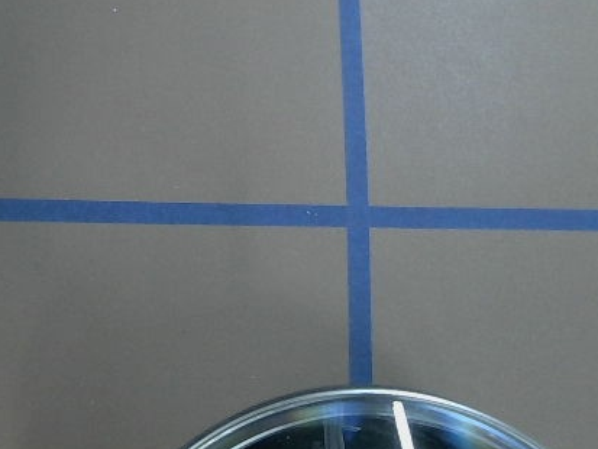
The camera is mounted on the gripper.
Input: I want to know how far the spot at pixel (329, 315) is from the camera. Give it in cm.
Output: Around 29.1 centimeters.
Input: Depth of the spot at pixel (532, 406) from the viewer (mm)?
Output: Around 287 millimeters.
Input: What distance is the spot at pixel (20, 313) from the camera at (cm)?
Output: Roughly 28.2 centimeters from the viewpoint.
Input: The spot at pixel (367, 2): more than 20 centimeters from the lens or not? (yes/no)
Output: Yes
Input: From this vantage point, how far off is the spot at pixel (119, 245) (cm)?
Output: About 29.2 centimeters from the camera.
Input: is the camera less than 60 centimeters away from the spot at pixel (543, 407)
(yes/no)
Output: Yes
